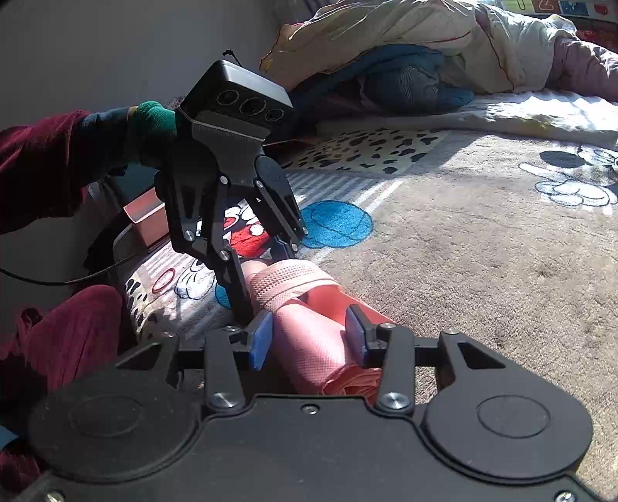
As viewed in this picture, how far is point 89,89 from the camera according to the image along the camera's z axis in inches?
49.47

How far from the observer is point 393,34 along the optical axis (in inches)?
19.41

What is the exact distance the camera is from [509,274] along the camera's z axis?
6.47 inches

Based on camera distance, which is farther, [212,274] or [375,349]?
[212,274]

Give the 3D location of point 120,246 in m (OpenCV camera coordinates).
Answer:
(-0.495, -0.007, 0.632)

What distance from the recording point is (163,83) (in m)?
1.595

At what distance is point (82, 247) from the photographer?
55.62 inches

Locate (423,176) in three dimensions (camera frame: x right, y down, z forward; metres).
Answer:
(0.138, -0.090, 0.328)

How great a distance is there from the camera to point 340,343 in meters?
0.128

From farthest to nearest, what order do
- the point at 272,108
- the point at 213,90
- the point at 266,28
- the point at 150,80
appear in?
1. the point at 266,28
2. the point at 150,80
3. the point at 272,108
4. the point at 213,90

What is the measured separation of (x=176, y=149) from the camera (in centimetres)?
19.0

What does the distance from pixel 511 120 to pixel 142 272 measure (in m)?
0.644

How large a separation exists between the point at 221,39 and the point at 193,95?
7.424 feet

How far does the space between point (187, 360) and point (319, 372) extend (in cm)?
5.9

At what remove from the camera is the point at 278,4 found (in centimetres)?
180.0

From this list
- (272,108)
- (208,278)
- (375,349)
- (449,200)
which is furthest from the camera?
(208,278)

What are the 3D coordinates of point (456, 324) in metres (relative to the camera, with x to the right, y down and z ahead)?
(0.089, 0.046, 0.155)

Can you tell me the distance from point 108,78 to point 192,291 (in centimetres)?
200.4

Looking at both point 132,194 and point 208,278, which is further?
point 132,194

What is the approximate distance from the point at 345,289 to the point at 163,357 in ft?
0.542

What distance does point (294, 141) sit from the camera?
0.651 metres

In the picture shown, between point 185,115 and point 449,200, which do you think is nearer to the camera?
point 185,115

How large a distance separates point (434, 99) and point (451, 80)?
23.6 centimetres
